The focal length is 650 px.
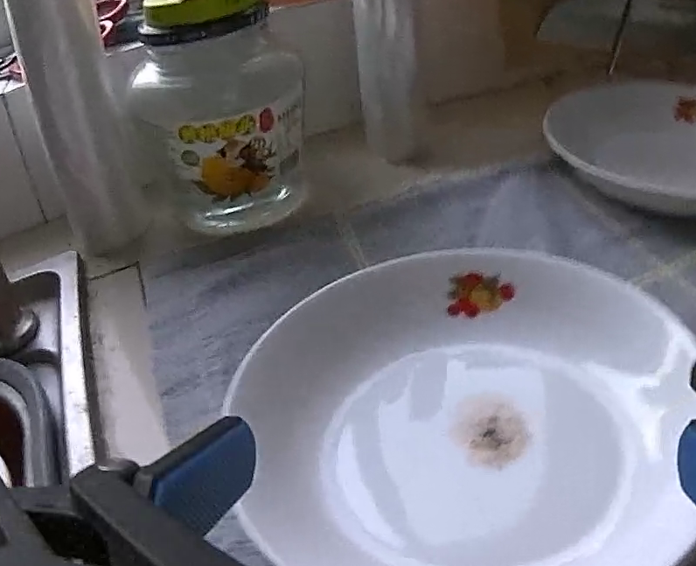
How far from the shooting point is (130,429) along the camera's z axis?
0.960 ft

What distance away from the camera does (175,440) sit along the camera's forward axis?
0.283m

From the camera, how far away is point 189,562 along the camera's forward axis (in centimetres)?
7.6

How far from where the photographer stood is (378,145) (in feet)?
1.540

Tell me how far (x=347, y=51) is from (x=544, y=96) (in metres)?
0.178

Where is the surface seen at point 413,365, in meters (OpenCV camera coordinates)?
(0.029, 0.038, 0.297)

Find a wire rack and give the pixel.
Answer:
(668, 6)

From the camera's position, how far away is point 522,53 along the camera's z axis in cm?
44.8

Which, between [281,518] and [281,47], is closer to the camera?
[281,518]

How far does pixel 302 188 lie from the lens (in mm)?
441

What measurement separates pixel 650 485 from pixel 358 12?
34.1 cm

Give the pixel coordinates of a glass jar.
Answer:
[222,120]

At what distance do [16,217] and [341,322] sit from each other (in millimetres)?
314

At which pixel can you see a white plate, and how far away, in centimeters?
(476,426), 26.6 centimeters

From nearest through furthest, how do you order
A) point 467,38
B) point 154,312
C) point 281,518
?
1. point 281,518
2. point 154,312
3. point 467,38

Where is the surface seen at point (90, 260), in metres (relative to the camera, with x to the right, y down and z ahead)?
(-0.175, -0.014, 0.418)

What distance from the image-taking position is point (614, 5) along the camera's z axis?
449 mm

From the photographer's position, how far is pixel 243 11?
361 millimetres

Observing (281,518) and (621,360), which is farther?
(621,360)
